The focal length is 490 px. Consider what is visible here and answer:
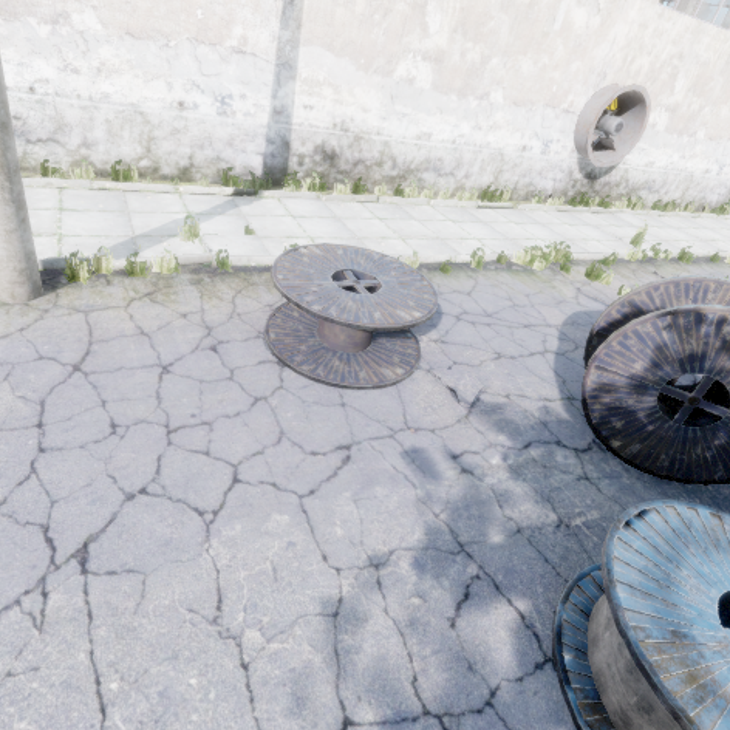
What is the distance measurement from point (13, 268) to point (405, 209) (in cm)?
828

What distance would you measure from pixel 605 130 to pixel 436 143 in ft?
17.7

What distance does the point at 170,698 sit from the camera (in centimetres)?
311

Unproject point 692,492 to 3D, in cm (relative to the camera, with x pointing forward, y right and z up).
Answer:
(560, 362, -139)

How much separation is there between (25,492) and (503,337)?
613cm

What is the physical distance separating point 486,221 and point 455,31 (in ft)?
14.0

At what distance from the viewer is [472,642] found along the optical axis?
3.77 meters

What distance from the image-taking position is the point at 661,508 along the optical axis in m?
3.99

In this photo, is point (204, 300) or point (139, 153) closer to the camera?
point (204, 300)

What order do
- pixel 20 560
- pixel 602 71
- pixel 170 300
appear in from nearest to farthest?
1. pixel 20 560
2. pixel 170 300
3. pixel 602 71

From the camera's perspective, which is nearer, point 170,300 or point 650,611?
point 650,611

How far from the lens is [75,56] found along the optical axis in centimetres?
803

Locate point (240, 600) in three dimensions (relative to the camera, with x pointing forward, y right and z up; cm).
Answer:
(364, -89, -166)

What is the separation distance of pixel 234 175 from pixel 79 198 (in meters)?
2.97

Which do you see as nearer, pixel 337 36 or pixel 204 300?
pixel 204 300

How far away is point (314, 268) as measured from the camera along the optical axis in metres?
6.12

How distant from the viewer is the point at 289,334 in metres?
6.32

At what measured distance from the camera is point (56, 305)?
5883 millimetres

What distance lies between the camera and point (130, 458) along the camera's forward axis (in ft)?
14.4

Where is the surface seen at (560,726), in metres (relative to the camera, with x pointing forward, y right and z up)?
(3.45, 1.30, -2.37)

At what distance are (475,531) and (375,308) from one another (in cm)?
254

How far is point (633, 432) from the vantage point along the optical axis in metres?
5.52

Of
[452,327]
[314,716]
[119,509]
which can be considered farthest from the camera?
[452,327]
